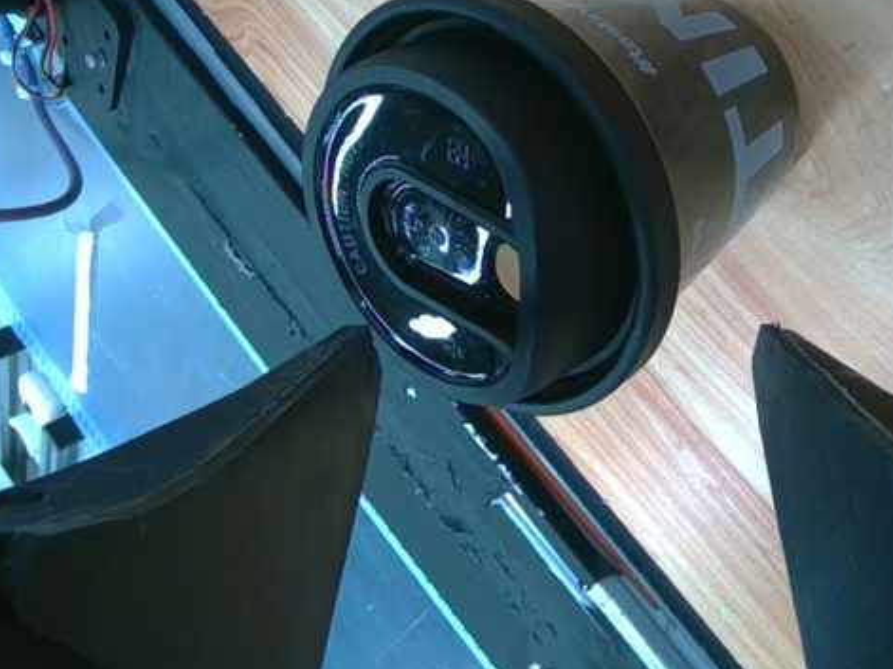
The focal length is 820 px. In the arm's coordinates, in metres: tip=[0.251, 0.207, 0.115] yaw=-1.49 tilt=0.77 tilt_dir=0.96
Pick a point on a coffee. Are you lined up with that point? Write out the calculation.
Coffee: at (528, 234)
Going straight down, the gripper lands at: (562, 343)
Gap right in the picture ≈ -0.001 m
Gap up in the picture ≈ 0.024 m
Picture right, in the arm's axes = (cos(yaw), sin(yaw)) = (cos(-1.49), sin(-1.49)) = (0.081, -0.997)
Picture up, in the arm's axes = (-sin(yaw), cos(yaw)) = (0.997, 0.081)
Move = gap right * picture right + gap up * picture up = -0.001 * (0.081, -0.997) + 0.024 * (0.997, 0.081) = (0.024, 0.003) m
New position = tip + move = (0.251, 0.207) + (0.024, 0.003) = (0.275, 0.210) m
Distance to move = sqrt(0.024^2 + 0.003^2) = 0.024 m
Lined up (within 0.02 m)? 0.024 >= 0.02, so no
